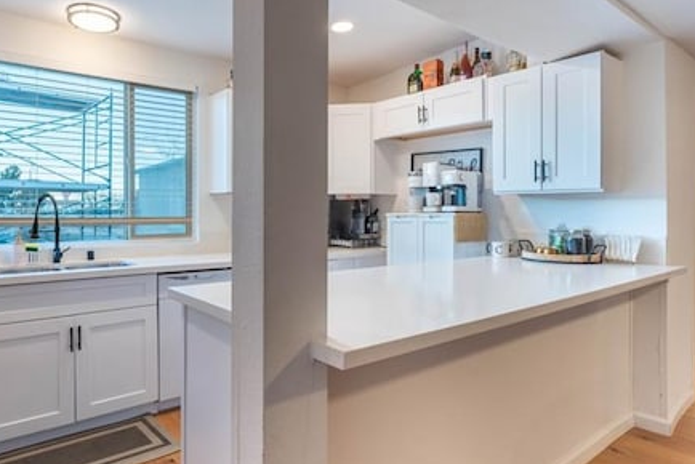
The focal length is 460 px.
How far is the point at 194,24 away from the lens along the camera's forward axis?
112 inches

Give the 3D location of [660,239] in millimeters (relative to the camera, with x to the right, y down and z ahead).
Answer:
(1701, 30, 2792)

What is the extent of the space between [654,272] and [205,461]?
2205 millimetres

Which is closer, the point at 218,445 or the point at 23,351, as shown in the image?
the point at 218,445

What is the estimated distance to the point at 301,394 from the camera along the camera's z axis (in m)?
1.10

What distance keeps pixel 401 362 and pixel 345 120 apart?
9.28ft

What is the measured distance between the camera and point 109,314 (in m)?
2.45

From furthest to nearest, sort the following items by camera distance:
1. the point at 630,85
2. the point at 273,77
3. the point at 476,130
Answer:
the point at 476,130 → the point at 630,85 → the point at 273,77

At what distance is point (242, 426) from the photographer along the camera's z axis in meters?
1.08

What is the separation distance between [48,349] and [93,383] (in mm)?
315

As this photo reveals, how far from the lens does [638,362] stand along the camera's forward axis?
110 inches

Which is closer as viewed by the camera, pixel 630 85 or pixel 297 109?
pixel 297 109

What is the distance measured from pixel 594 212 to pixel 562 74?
857 mm

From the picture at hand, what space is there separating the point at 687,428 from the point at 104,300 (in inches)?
131

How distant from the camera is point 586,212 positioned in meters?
3.04

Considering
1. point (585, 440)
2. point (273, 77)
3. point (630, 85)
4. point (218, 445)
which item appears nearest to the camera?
point (273, 77)

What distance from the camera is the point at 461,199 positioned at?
11.3ft

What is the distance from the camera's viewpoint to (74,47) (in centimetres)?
281

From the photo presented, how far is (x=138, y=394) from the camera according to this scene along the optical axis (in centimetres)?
257

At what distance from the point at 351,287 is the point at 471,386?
1.79 ft

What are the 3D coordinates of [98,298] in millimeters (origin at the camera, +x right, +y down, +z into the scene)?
(-1395, 372, 2409)

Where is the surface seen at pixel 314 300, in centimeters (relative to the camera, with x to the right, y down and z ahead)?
(-8, 16, 111)
